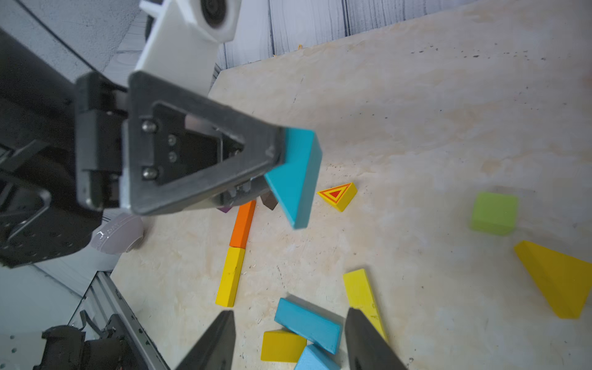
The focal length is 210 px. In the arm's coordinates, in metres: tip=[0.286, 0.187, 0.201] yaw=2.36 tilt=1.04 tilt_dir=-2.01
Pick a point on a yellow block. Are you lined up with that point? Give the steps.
Yellow block: at (282, 347)
Where the gripper would land, going straight down: (373, 315)
Error right in the image ≈ -0.105 m
Error up in the image ≈ -0.033 m
Image right, in the arm's axes = (cos(yaw), sin(yaw)) = (cos(2.36), sin(2.36)) = (-0.710, 0.704)
Image up, in the arm's axes = (-sin(yaw), cos(yaw)) = (-0.704, -0.710)
Move = error right * image right + error up * image up = -0.105 * (-0.710, 0.704) + (-0.033) * (-0.704, -0.710) = (0.098, -0.050) m
Goal = tip + move = (0.286, 0.187) + (0.098, -0.050) = (0.384, 0.137) m
Distance to move = sqrt(0.098^2 + (-0.050)^2) = 0.110 m
Lined up (within 0.02 m)? 0.110 >= 0.02, so no
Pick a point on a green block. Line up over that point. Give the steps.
Green block: at (496, 207)
Where the gripper would land, going straight down: (373, 315)
Error right in the image ≈ 0.132 m
Error up in the image ≈ 0.084 m
Image right, in the arm's axes = (cos(yaw), sin(yaw)) = (cos(2.36), sin(2.36)) = (-0.710, 0.704)
Image up, in the arm's axes = (-sin(yaw), cos(yaw)) = (-0.704, -0.710)
Move = error right * image right + error up * image up = 0.132 * (-0.710, 0.704) + 0.084 * (-0.704, -0.710) = (-0.153, 0.033) m
Goal = tip + move = (0.286, 0.187) + (-0.153, 0.033) = (0.133, 0.220) m
Distance to move = sqrt((-0.153)^2 + 0.033^2) = 0.157 m
Lined up before the move (within 0.02 m)? 0.157 >= 0.02, so no
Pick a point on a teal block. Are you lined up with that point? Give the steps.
Teal block: at (293, 178)
Where the gripper would land, going straight down: (373, 315)
Error right in the image ≈ 0.016 m (measured in the arm's xy plane; from this camera angle, the point appears left of the landing spot)
Error up in the image ≈ 0.047 m
Image right, in the arm's axes = (cos(yaw), sin(yaw)) = (cos(2.36), sin(2.36)) = (-0.710, 0.704)
Image up, in the arm's axes = (-sin(yaw), cos(yaw)) = (-0.704, -0.710)
Move = error right * image right + error up * image up = 0.016 * (-0.710, 0.704) + 0.047 * (-0.704, -0.710) = (-0.044, -0.022) m
Goal = tip + move = (0.286, 0.187) + (-0.044, -0.022) = (0.242, 0.165) m
Distance to move = sqrt((-0.044)^2 + (-0.022)^2) = 0.049 m
Lined up (within 0.02 m)? 0.049 >= 0.02, so no
